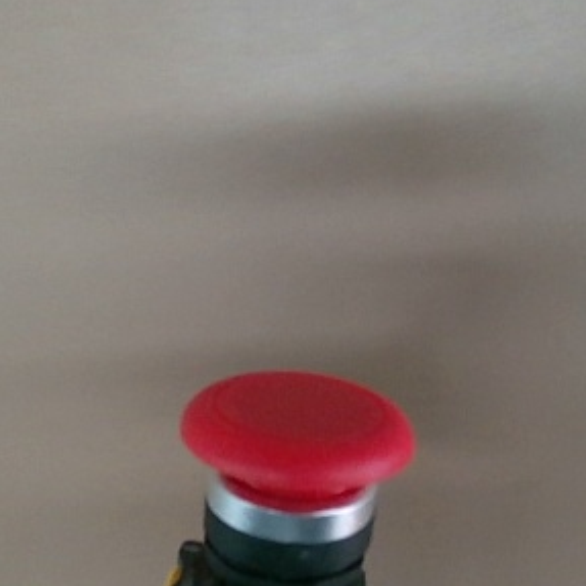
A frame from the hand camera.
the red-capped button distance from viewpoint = 13 centimeters
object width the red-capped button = 4 centimeters
